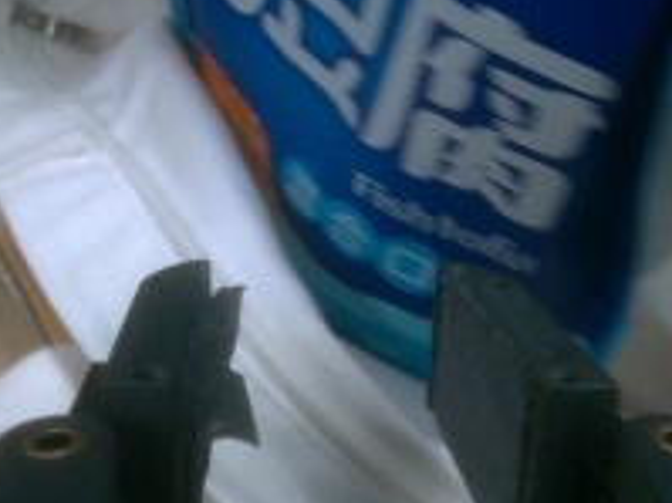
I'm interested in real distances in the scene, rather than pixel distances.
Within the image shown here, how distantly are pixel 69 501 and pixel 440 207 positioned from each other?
96 mm

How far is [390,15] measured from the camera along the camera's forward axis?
129 millimetres

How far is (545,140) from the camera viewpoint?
0.120 m

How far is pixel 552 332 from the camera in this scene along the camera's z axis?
0.086m

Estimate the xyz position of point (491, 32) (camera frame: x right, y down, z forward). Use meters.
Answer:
(0.023, -0.033, 0.115)

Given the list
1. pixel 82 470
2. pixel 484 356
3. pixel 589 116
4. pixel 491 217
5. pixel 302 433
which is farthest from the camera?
pixel 302 433

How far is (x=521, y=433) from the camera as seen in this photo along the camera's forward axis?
7.8 centimetres

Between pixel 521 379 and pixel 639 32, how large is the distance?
0.172ft

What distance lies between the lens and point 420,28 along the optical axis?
0.125 m

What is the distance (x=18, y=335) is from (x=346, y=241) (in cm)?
15.2

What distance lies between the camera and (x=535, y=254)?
0.137 metres

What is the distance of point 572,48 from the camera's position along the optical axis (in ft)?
0.357

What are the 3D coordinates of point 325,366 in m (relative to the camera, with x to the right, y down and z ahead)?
(-0.003, 0.025, 0.161)

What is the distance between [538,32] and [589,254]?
0.042 m

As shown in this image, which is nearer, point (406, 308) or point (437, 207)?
point (437, 207)

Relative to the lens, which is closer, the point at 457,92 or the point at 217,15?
the point at 457,92

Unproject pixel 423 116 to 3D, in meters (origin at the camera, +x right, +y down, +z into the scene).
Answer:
(0.015, -0.024, 0.133)

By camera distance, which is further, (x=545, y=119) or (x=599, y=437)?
(x=545, y=119)

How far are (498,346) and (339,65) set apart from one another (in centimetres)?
7.8

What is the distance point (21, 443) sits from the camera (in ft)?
0.210

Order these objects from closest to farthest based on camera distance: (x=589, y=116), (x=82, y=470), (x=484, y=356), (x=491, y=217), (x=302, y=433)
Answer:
(x=82, y=470), (x=484, y=356), (x=589, y=116), (x=491, y=217), (x=302, y=433)

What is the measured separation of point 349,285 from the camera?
0.171m
